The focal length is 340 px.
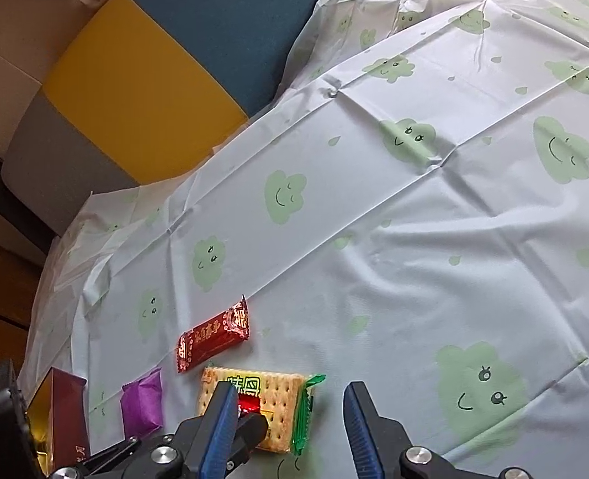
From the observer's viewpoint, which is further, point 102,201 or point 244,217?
point 102,201

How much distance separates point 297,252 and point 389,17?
1.543ft

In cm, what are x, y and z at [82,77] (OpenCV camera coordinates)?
(-57.1, -48.1, 73.1)

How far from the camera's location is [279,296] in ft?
0.83

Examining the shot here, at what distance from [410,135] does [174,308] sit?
10.61 inches

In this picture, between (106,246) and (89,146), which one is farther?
(89,146)

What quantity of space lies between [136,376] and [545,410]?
1.133 ft

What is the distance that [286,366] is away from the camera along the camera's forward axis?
216 millimetres

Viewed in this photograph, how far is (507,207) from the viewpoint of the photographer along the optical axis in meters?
0.19

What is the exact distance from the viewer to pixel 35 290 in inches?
48.79

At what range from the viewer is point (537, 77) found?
21.9 cm

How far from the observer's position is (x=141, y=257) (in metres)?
0.41

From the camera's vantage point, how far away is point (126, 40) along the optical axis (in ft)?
2.31

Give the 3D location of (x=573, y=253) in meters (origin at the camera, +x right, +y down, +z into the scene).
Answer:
(0.159, -0.001, 0.146)

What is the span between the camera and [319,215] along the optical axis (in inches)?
10.76

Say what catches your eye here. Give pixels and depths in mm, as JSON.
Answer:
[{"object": "round table", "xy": [491, 257], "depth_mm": 176}]

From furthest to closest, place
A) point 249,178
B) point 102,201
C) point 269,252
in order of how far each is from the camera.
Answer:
point 102,201 > point 249,178 > point 269,252

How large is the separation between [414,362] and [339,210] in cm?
13.2
